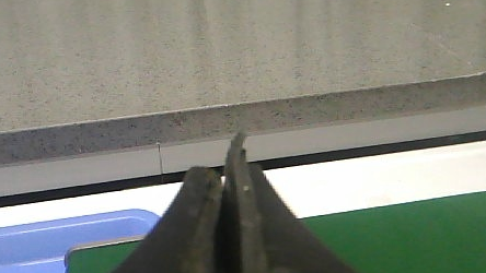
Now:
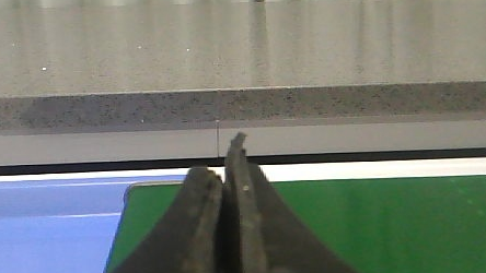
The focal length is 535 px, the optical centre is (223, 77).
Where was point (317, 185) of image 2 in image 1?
hidden
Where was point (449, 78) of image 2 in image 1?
[381, 81]
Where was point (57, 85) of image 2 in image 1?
out of view
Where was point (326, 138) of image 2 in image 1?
[267, 147]
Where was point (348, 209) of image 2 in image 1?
hidden
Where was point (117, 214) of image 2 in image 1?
[62, 258]
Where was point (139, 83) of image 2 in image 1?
[73, 109]
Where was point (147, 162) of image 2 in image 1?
[89, 187]
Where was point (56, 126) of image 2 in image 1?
out of view
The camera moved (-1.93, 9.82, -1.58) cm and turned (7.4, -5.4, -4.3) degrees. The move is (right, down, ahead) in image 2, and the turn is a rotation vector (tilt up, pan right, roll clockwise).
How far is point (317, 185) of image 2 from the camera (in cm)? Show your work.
Same point in image 1: hidden, so can't triangulate
Estimated depth: about 43.8 cm
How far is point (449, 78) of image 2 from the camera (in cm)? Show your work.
Same point in image 1: (381, 81)
Lens distortion: small
With the camera's turn undone = (381, 81) rotated by (-7.4, 5.4, 4.3) degrees = (436, 166)
Disparity in y = 166 - 78 = 88 px
Pixels from centre = 166 - 77 = 89 px
Depth = (focal length * move down - pixels from centre * move ahead) / disparity = (535 * 9.82 - 89 * (-1.58)) / 88 = (5253.7 - (-140.62)) / 88 = 5394.32 / 88 = 61.3 cm
